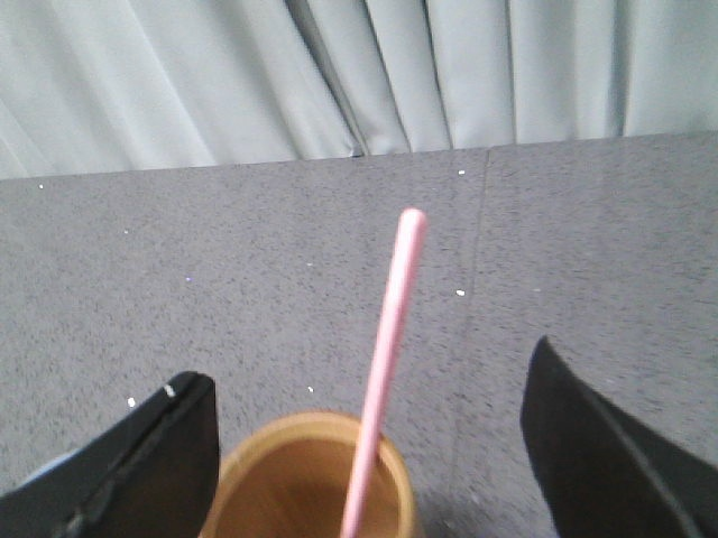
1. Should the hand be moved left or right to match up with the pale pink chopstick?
Right.
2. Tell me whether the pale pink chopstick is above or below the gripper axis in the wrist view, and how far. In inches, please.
Up by 0.6in.
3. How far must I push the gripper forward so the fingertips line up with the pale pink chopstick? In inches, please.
3.3in.
